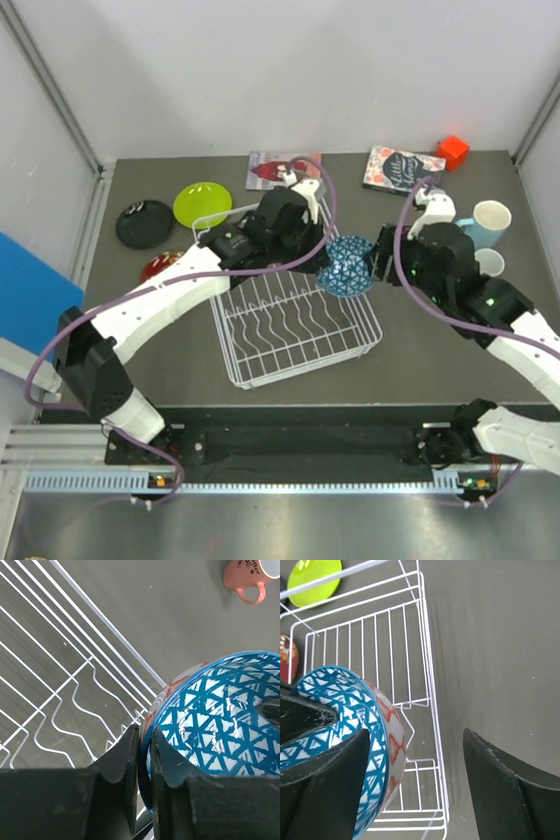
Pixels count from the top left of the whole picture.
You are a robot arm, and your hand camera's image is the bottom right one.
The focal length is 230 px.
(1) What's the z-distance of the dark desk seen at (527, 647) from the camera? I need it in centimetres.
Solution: 37
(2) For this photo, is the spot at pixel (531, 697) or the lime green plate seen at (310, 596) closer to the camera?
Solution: spot at pixel (531, 697)
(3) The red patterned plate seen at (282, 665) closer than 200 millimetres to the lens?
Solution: no
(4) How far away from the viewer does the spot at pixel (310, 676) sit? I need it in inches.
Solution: 7
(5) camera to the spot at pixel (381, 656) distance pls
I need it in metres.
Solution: 0.45
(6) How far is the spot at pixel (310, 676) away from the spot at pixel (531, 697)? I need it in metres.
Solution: 0.31
